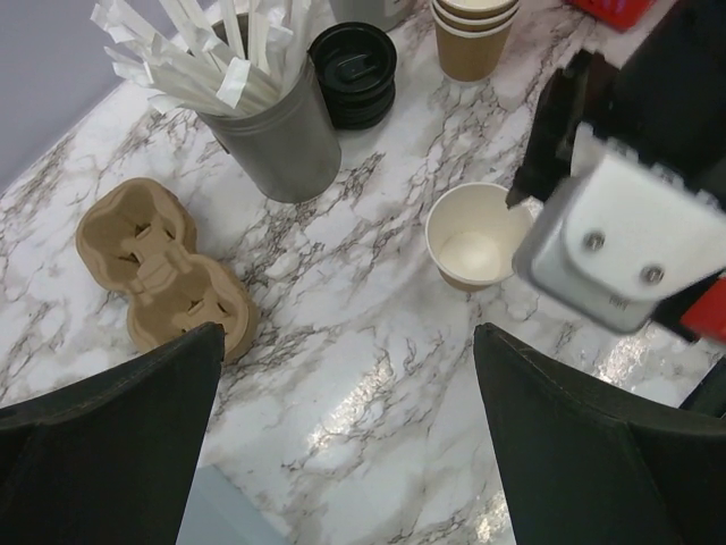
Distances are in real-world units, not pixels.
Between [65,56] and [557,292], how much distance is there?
60.8cm

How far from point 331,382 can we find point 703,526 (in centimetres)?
39.9

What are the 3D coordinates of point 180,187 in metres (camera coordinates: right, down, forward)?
(-0.217, -0.105, 0.518)

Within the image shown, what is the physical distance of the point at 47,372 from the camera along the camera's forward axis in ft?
1.575

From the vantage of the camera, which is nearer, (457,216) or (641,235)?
(641,235)

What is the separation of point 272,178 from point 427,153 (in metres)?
0.170

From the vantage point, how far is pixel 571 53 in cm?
49.5

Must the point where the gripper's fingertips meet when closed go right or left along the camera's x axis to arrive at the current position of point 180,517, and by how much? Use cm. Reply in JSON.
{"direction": "left", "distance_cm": 4.3}

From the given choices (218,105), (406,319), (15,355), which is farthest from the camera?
(15,355)

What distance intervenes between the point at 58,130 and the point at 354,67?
1.289 ft

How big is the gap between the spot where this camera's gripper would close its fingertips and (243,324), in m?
0.270

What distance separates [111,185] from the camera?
531mm

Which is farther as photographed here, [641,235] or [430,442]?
[430,442]

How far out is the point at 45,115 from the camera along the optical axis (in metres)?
0.535

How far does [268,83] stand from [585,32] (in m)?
0.384

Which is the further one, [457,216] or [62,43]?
[62,43]

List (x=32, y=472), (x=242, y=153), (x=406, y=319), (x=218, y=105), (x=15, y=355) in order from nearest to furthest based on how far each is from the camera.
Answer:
(x=32, y=472) < (x=218, y=105) < (x=242, y=153) < (x=406, y=319) < (x=15, y=355)

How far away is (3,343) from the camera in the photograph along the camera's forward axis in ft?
1.626

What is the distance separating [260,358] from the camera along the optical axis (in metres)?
0.454

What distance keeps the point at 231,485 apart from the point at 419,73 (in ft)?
1.592

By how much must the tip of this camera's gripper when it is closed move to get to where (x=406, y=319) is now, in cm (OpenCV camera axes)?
(4.7, 2.3, 29.6)

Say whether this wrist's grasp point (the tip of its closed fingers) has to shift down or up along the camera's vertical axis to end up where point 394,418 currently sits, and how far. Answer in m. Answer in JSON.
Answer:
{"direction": "down", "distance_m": 0.115}

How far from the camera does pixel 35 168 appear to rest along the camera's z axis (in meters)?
0.553

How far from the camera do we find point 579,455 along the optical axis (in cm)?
7.8

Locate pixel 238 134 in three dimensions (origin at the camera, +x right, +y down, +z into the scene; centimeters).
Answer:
(-10.5, -11.9, 36.7)

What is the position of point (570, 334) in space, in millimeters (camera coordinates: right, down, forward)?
(194, 54, 421)

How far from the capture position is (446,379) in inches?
16.75
